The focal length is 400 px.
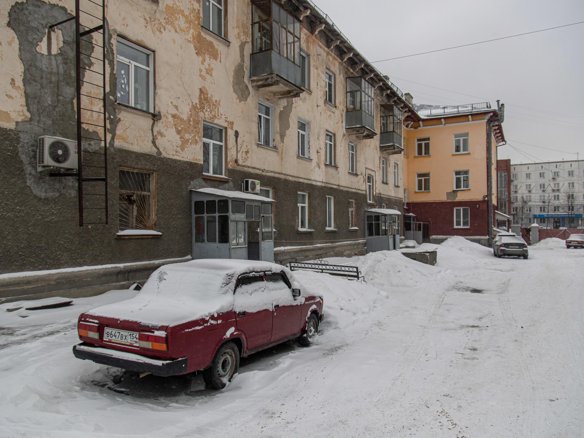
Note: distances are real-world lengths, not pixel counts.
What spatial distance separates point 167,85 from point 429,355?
354 inches

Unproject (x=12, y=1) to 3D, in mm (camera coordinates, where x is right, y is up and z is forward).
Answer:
(-5210, 4061, 7441)

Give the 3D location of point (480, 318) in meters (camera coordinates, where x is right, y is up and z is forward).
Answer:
(4.03, -2.14, 8.62)

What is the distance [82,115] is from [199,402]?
6.90m

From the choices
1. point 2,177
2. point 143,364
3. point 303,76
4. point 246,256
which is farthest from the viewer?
point 303,76

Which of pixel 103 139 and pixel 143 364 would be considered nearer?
pixel 143 364

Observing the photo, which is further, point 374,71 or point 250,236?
point 374,71

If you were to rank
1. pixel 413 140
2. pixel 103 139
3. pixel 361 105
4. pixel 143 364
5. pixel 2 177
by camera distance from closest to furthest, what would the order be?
pixel 143 364 → pixel 2 177 → pixel 103 139 → pixel 361 105 → pixel 413 140

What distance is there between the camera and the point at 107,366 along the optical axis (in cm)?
477

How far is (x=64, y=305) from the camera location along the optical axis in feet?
24.9

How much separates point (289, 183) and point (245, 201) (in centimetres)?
461

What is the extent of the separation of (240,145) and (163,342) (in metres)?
10.0

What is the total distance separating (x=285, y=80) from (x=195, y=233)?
6.43m

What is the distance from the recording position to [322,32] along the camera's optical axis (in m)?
19.0

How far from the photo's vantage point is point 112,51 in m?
9.20

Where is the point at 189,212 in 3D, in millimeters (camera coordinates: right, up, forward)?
(-2858, 194, 11193)

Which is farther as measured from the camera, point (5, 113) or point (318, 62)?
point (318, 62)

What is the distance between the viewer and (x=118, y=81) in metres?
9.65

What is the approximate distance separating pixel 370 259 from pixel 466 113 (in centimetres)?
2379

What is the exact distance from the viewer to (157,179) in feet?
33.7

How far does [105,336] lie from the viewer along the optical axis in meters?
4.34

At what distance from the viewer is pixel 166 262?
10.4m

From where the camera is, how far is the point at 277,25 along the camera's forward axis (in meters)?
14.4
